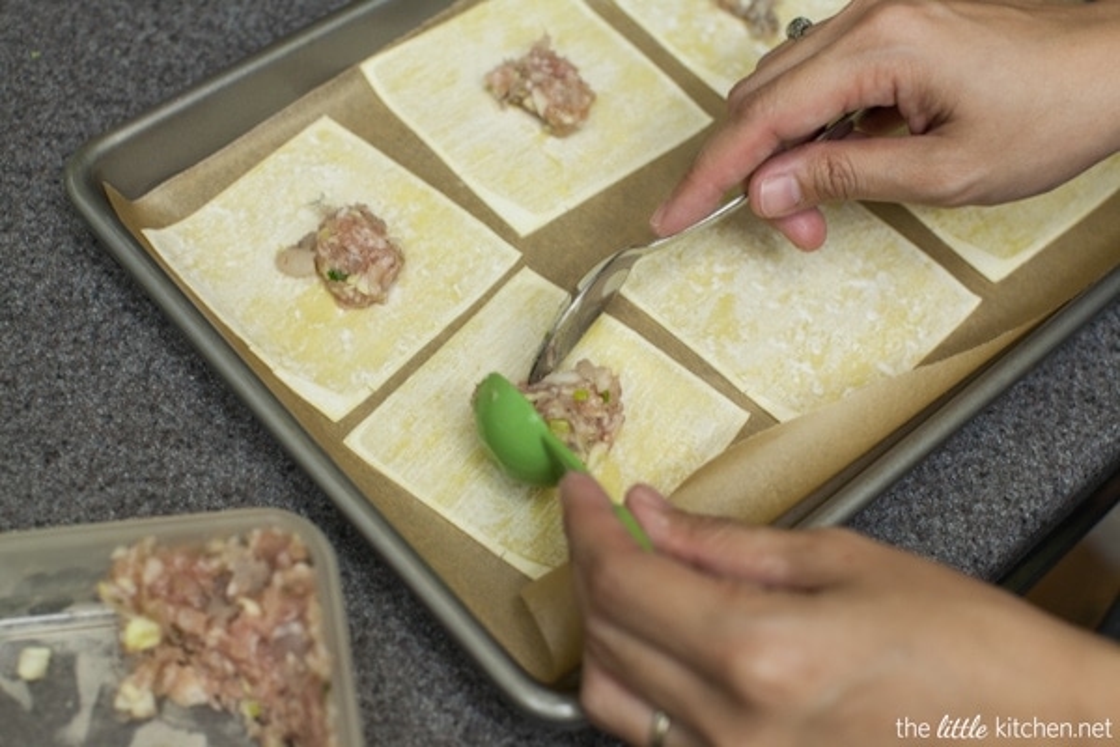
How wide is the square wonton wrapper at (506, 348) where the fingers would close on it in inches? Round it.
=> roughly 3in
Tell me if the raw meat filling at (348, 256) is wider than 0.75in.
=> yep
